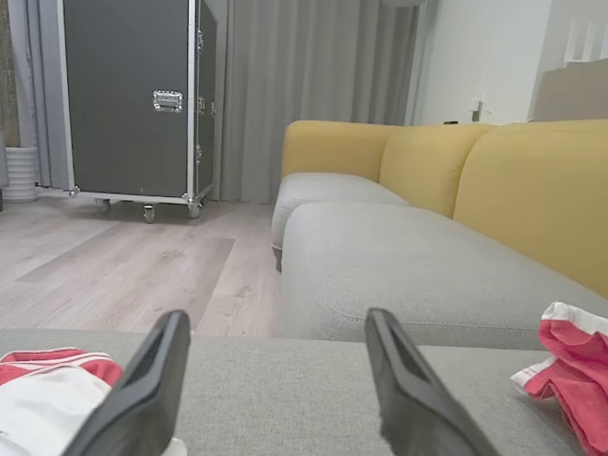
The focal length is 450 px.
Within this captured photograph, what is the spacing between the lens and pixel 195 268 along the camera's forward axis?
1.89 m

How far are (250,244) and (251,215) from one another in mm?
809

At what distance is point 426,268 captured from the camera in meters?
0.82

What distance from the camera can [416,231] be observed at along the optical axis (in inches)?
45.99

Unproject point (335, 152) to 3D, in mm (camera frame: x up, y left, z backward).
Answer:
(466, -195, -2932)

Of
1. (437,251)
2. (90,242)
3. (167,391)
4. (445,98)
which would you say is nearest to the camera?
(167,391)

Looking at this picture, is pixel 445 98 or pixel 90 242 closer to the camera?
pixel 90 242

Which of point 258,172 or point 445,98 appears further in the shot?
point 258,172

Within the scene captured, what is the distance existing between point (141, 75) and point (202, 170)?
695 millimetres

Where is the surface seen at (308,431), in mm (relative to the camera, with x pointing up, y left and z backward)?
(-142, -3, -301)

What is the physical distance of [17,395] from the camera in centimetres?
23.6

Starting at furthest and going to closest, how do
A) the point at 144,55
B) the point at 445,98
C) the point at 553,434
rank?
the point at 445,98 → the point at 144,55 → the point at 553,434

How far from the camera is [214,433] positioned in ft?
0.95

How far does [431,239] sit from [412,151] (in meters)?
1.32

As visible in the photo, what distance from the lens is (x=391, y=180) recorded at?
263.8 centimetres

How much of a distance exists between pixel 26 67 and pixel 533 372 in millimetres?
4058

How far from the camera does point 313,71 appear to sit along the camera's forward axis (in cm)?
369.6

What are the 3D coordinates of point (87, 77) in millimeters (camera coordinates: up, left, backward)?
(817, 1182, -2487)

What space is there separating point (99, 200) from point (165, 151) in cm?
85.4

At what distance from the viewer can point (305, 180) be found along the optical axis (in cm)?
243.5

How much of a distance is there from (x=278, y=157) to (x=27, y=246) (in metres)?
2.18

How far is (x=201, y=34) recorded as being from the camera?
8.734ft

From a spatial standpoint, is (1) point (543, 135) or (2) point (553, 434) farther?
(1) point (543, 135)
